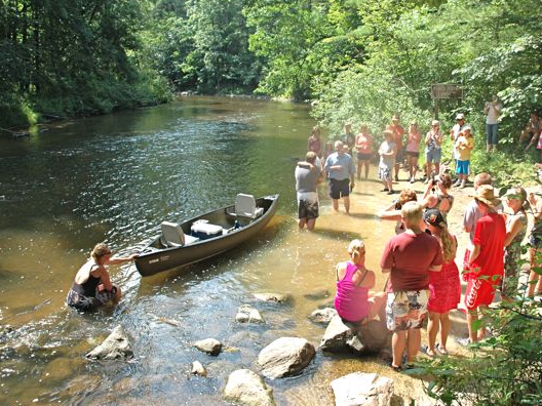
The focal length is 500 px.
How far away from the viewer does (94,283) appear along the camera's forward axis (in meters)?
7.38

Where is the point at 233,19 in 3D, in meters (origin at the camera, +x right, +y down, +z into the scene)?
(-4.07, -19.98, 54.57)

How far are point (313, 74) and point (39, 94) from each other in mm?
16352

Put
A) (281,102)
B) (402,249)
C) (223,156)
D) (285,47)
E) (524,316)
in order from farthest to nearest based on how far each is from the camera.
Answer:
(281,102) > (285,47) > (223,156) > (402,249) > (524,316)

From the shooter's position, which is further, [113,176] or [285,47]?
[285,47]

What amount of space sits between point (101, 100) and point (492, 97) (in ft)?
87.3

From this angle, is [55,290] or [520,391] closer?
[520,391]

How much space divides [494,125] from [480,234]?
8.79 m

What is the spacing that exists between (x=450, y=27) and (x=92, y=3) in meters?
26.7

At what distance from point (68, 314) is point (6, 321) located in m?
0.83

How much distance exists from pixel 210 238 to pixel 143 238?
2.21 m

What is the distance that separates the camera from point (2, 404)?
5431 millimetres

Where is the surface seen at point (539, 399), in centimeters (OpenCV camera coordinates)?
(133, 97, 241)

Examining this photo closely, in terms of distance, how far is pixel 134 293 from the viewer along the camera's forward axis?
26.6ft

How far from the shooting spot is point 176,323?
23.1 feet

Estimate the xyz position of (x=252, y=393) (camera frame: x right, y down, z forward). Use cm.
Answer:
(-19, 195, 511)

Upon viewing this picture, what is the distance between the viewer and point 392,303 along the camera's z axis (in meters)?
4.87

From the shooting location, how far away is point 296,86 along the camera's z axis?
34841 millimetres

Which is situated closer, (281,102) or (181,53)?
(281,102)

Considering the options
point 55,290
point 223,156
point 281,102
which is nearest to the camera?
point 55,290

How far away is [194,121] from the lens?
99.8ft

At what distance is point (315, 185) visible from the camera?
10.1 metres

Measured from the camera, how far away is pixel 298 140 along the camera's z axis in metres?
22.4
